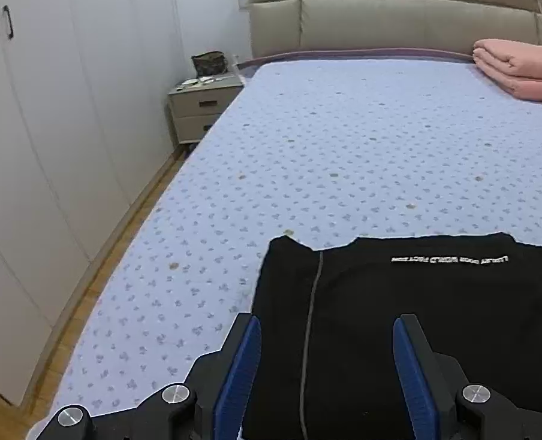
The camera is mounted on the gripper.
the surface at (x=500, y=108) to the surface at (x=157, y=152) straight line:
1.83 m
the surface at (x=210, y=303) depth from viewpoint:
0.62 m
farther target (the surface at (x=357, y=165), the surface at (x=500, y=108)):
The surface at (x=500, y=108)
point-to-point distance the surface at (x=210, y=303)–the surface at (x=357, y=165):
0.53 m
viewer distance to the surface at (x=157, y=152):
2.16 m
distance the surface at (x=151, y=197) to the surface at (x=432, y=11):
1.88 m
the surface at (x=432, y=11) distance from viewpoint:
1.64 m
